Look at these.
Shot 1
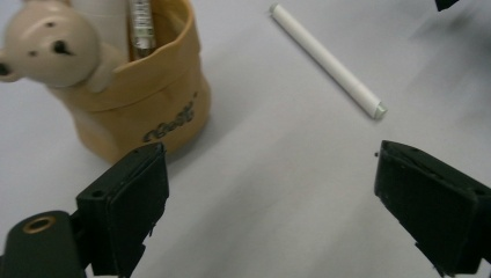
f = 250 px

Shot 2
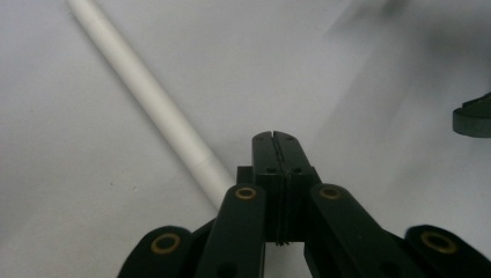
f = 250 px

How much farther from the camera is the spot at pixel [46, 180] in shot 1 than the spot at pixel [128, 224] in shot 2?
0.059m.

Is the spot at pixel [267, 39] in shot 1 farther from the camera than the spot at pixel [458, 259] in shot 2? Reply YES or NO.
YES.

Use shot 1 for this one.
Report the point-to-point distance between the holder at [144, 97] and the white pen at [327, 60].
0.151m.

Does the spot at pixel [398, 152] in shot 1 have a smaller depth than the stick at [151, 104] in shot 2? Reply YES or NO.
YES.

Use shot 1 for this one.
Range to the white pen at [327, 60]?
0.205m.

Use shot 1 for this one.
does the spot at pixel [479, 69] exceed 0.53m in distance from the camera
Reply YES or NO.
NO.

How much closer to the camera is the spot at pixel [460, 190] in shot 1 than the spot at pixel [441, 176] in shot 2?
0.061m.

